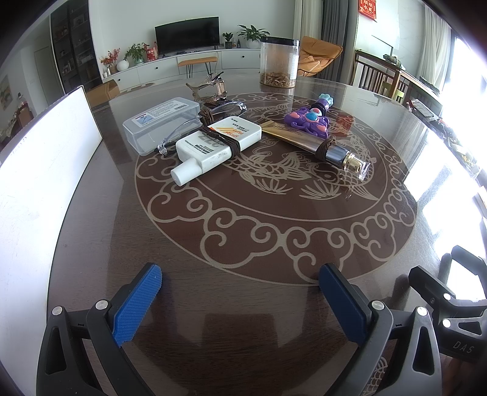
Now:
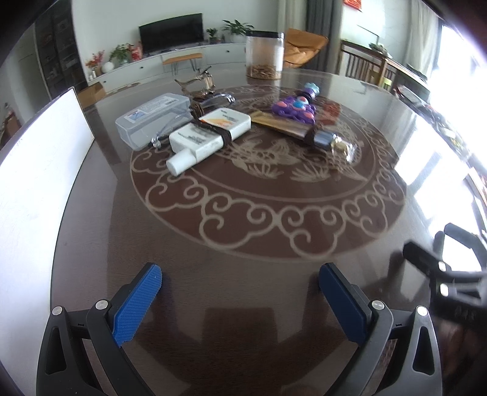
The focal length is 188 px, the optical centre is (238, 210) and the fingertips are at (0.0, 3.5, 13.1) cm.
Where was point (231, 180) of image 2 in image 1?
[237, 195]
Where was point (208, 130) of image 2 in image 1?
[216, 140]
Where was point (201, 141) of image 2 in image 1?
[208, 151]
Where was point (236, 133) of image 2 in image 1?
[246, 144]
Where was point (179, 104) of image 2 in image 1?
[188, 109]
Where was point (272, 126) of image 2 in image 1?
[283, 138]
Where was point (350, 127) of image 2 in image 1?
[363, 142]
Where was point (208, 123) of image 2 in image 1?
[217, 132]
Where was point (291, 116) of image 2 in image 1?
[303, 128]
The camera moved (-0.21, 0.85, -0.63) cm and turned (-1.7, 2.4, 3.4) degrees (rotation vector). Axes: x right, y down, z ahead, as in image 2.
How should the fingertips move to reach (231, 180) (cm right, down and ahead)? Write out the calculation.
Match in image 1: (237, 195)
Lens distortion: too large to triangulate
Estimated depth: about 16.2 cm
Right of the camera = (x - centre x) * depth / focal length = (231 - 238) * 16.2 / 188 = -0.6 cm
Down from the camera = (y - centre y) * depth / focal length = (180 - 210) * 16.2 / 188 = -2.6 cm
From the fingertips = (right, down, depth) - fingertips = (-0.6, -2.6, 16.2) - (0.0, 3.5, 13.1) = (-0.6, -6.1, 3.1) cm
Between the fingers? no
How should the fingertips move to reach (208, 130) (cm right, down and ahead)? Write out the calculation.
Match in image 1: (216, 140)
Lens distortion: small
Without the rotation = (216, 140) rotated by (1.7, -2.4, -3.4) degrees = (203, 135)
Shift in x = 203 - 208 = -5 px, too small to triangulate
Estimated depth: about 18.3 cm
Right of the camera: about -3.2 cm
Down from the camera: about -8.4 cm
From the fingertips = (right, down, depth) - fingertips = (-3.2, -8.4, 18.3) - (0.0, 3.5, 13.1) = (-3.2, -11.9, 5.2) cm
Between the fingers? no
